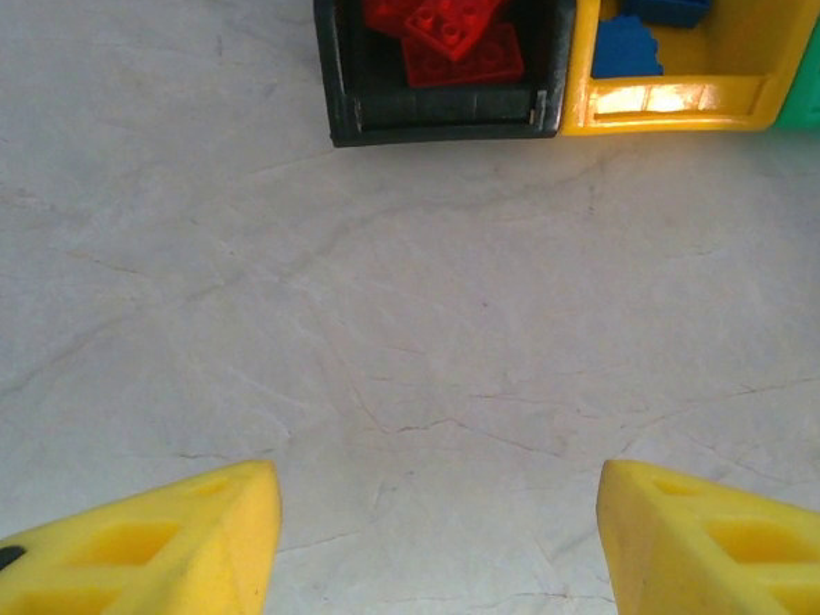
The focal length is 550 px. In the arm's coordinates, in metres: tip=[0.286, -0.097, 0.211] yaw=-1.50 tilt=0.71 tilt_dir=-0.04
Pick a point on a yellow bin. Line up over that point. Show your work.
Yellow bin: pixel (700, 94)
Spot straight below the gripper: (405, 447)
Error right in the picture ≈ 0.153 m
Error up in the picture ≈ 0.176 m
Picture right, in the arm's axes = (cos(yaw), sin(yaw)) = (cos(-1.50), sin(-1.50)) = (0.071, -0.997)
Picture up, in the arm's axes = (-sin(yaw), cos(yaw)) = (0.997, 0.071)
Move = error right × picture right + error up × picture up = 0.153 × (0.071, -0.997) + 0.176 × (0.997, 0.071) = (0.186, -0.140) m
Goal = tip + move = (0.286, -0.097) + (0.186, -0.140) = (0.472, -0.237) m
Length of the move = √(0.186² + (-0.140)²) = 0.233 m
Lined up before the move (within 0.02 m)? 0.233 ≥ 0.02, so no
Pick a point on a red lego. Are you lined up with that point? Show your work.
Red lego: pixel (493, 61)
Spot straight below the gripper: (405, 447)
Error right in the picture ≈ 0.048 m
Error up in the picture ≈ 0.205 m
Picture right, in the arm's axes = (cos(yaw), sin(yaw)) = (cos(-1.50), sin(-1.50)) = (0.071, -0.997)
Picture up, in the arm's axes = (-sin(yaw), cos(yaw)) = (0.997, 0.071)
Move = error right × picture right + error up × picture up = 0.048 × (0.071, -0.997) + 0.205 × (0.997, 0.071) = (0.208, -0.033) m
Goal = tip + move = (0.286, -0.097) + (0.208, -0.033) = (0.494, -0.130) m
Length of the move = √(0.208² + (-0.033)²) = 0.211 m
Lined up (within 0.02 m)? 0.211 ≥ 0.02, so no
